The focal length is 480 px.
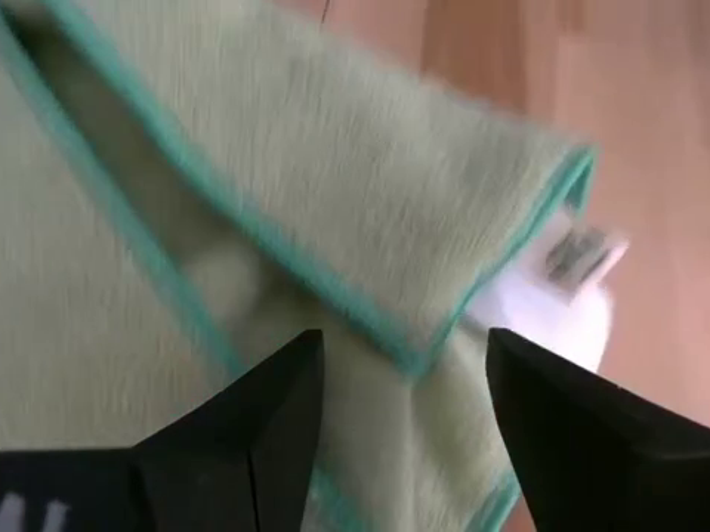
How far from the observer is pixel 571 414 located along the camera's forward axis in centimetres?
6.9

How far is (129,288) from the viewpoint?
12.9cm

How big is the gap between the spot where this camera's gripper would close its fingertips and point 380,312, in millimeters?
17

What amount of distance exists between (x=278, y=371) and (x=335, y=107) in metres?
0.094

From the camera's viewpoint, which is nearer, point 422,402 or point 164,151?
point 422,402

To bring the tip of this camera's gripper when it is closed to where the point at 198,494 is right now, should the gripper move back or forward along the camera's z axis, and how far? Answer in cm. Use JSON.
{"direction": "back", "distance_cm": 6.5}

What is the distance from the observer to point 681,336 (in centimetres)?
15.0

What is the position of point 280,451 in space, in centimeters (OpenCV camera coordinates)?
(-1.1, 2.7, 6.9)

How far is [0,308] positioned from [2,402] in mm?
25

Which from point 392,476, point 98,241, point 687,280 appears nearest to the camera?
point 392,476

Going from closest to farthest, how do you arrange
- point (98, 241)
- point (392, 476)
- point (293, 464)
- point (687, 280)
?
point (293, 464) < point (392, 476) < point (98, 241) < point (687, 280)

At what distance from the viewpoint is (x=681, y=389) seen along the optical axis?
141mm

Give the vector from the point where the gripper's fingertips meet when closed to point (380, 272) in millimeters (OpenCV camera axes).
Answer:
(-6, -17, 18)

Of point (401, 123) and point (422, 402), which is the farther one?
point (401, 123)

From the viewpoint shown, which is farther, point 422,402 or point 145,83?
point 145,83

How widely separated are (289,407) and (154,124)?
0.106 meters

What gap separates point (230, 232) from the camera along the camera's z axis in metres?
0.137

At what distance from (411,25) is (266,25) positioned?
65 millimetres

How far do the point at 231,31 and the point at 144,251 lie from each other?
7.8 cm

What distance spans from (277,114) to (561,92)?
0.117 meters

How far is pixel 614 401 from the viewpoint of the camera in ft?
0.225

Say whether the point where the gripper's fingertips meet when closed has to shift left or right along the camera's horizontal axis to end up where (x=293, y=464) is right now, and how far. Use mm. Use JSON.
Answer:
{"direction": "left", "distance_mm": 23}

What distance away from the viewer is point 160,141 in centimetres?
14.3

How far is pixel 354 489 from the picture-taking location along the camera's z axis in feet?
0.362

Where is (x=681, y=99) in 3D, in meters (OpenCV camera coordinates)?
(0.139, -0.071, 0.199)

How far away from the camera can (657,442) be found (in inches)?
2.23

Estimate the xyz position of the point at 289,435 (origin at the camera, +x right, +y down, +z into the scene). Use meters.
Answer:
(-0.010, 0.026, 0.073)
